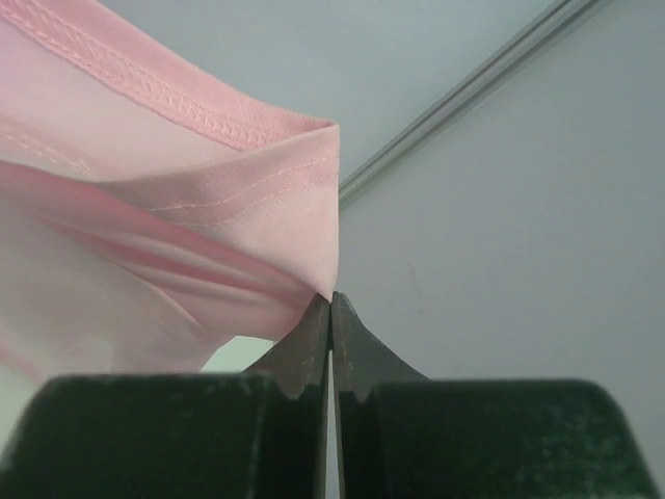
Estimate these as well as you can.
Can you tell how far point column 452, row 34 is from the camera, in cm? It's 51.6 cm away.
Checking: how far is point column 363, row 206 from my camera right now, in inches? Looks like 28.4 in.
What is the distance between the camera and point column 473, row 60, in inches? Approximately 21.5 in.
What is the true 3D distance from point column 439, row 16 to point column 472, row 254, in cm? 29.7 cm or so.
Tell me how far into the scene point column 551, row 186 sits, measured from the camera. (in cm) Estimated at 44.6 cm.
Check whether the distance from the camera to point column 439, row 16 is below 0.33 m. No
